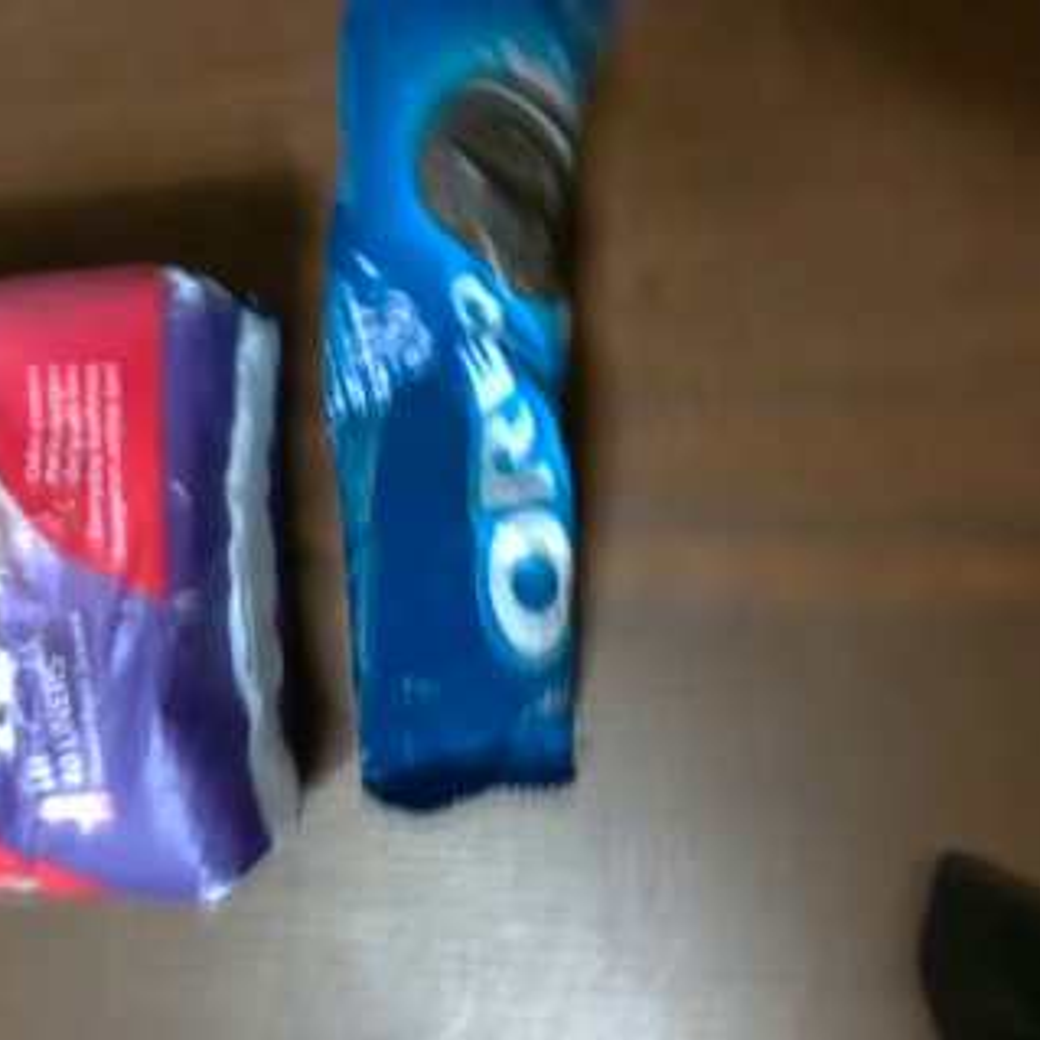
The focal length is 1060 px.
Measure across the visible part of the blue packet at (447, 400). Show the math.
Actual size ≈ 4.9 cm
Edge pixels: (328, 395), (559, 406)
Size in the image = sqrt((559 - 328)^2 + (406 - 395)^2) = 231 px
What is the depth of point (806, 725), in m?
0.235
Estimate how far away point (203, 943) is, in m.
0.287
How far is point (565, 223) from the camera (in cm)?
23.2
